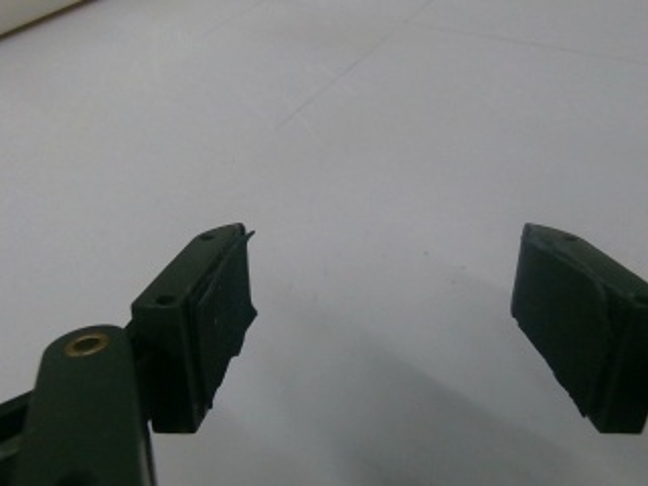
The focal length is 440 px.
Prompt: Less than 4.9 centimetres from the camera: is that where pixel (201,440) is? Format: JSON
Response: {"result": false}

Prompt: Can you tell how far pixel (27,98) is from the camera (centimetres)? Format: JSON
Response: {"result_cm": 26.9}

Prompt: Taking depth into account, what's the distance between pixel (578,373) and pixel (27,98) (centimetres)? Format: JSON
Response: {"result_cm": 31.3}

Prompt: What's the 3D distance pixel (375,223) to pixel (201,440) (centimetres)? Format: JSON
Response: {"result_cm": 9.3}

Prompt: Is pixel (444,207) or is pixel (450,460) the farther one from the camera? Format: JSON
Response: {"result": "pixel (444,207)"}

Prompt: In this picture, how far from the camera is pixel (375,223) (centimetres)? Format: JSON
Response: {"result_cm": 16.6}

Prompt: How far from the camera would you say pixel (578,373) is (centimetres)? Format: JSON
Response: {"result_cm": 7.7}

